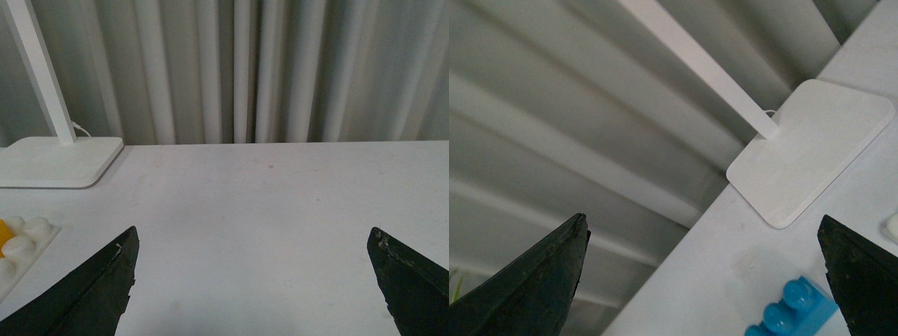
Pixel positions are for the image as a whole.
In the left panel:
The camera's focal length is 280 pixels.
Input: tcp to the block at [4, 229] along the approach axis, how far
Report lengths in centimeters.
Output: 16.6 centimetres
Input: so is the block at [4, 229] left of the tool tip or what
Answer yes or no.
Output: yes
